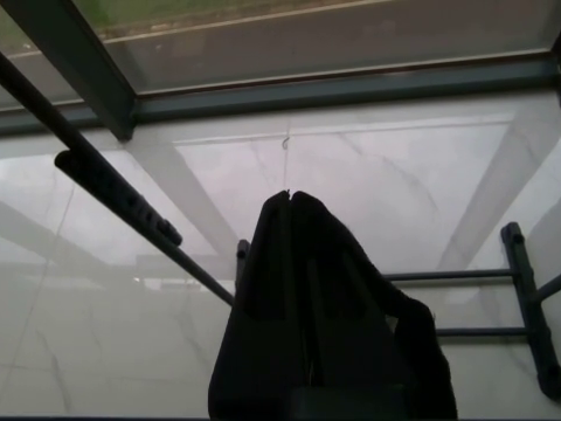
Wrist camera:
The range offset of pixel (392, 59) beyond pixel (461, 373) is 0.33 m.
The scene depth at pixel (73, 311) is 1.14 m.
The distance between the lens and pixel (178, 174) is 1.30 m.
The estimated distance from pixel (392, 59) to pixel (461, 373) is 0.93 m.
In camera coordinates, pixel (253, 154) has a depth of 1.28 m.
Between pixel (73, 311) and pixel (178, 174), the distance is 0.55 m.
